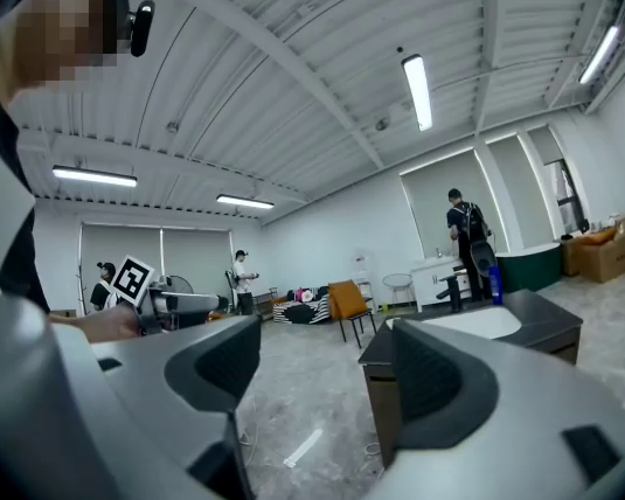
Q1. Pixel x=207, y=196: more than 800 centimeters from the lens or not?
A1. No.

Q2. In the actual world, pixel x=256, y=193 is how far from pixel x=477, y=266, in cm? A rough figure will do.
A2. The distance is about 373 centimeters.

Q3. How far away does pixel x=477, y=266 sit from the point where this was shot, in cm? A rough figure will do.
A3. It's about 174 centimeters away.

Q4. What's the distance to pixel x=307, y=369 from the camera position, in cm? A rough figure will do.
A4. Maybe 190 centimeters.

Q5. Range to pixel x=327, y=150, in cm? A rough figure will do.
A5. Maybe 256 centimeters.

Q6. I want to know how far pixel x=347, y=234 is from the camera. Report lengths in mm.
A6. It's about 3824 millimeters away.

